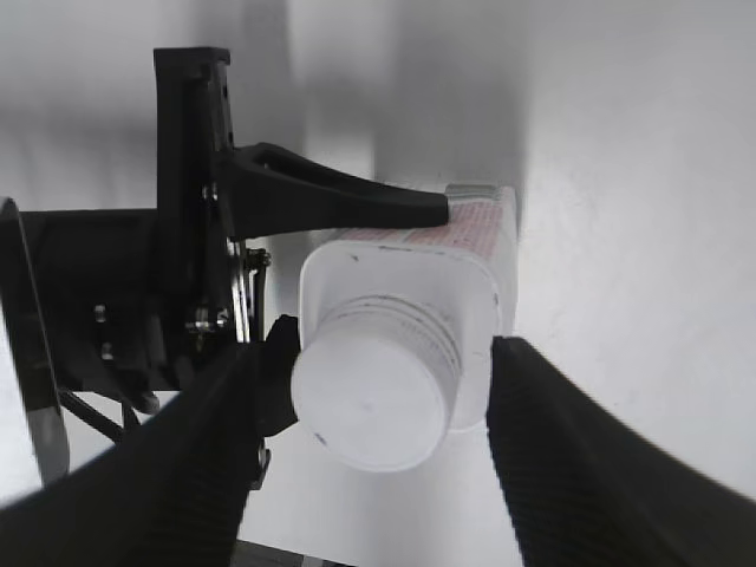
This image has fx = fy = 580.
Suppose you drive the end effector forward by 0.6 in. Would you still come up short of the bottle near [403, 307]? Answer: yes
